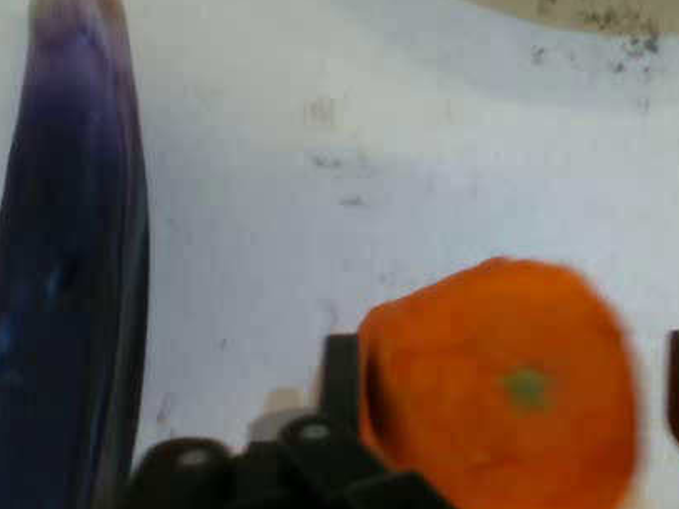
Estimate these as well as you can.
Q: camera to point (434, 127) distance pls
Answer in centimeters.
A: 27.3 centimeters.
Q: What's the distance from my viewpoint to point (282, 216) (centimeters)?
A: 26.9 centimeters.
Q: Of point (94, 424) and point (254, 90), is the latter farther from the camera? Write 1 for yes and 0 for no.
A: 1
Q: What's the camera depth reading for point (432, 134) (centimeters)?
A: 27.3 centimeters.
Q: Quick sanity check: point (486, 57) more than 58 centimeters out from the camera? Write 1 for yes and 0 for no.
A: 0
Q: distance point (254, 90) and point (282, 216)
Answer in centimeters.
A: 3.6 centimeters.
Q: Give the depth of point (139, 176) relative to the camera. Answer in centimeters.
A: 25.4 centimeters.
